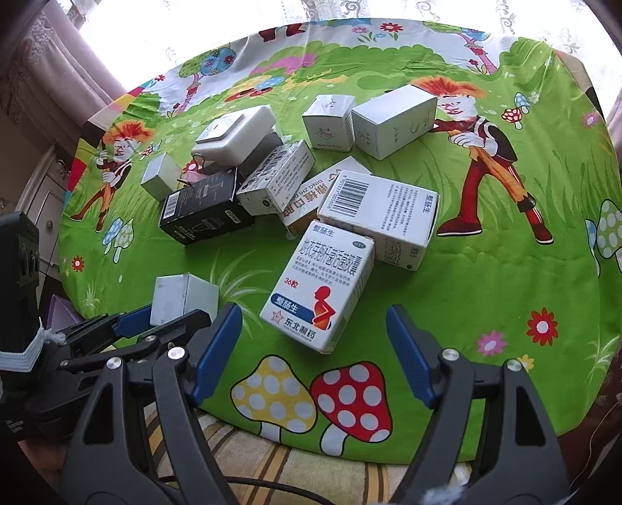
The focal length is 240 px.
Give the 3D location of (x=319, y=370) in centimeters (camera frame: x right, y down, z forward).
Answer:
(0.3, 8.4, 13.9)

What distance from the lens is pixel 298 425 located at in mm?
125

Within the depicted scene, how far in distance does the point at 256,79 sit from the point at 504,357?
0.52 m

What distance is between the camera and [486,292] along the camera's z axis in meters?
0.13

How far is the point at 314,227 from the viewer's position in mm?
141

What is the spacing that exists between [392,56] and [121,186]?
52.7cm

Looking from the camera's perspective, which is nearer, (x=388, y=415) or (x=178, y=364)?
(x=178, y=364)

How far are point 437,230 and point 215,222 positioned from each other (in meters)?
0.18

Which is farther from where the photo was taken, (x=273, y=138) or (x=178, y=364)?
(x=273, y=138)

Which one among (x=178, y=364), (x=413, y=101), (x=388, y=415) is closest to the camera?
(x=178, y=364)

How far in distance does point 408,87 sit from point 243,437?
0.34 m

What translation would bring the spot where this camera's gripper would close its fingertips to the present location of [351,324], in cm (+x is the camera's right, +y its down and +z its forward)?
(2.3, 1.8, 1.9)

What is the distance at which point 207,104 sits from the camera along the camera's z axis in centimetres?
37.1

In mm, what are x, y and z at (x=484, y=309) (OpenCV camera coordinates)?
(115, 47, 128)

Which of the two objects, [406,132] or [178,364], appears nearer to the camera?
[178,364]

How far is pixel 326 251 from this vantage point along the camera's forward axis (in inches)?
5.22

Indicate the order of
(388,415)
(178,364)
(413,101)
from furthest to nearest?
(413,101) → (388,415) → (178,364)

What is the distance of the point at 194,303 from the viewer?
145mm

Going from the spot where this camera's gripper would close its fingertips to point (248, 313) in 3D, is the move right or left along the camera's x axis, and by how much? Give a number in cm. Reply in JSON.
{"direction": "left", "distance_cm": 5.1}

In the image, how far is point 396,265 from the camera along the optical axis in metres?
0.16

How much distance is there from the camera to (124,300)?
0.679 feet

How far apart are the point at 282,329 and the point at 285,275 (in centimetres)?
3.0

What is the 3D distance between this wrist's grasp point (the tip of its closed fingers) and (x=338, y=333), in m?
0.02

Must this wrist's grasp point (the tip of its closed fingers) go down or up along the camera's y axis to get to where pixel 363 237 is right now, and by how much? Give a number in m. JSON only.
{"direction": "up", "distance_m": 0.039}

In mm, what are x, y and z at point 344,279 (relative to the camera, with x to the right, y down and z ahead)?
(15, 20, 123)

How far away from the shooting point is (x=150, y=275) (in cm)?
21.1

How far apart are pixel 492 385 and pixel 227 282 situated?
188 millimetres
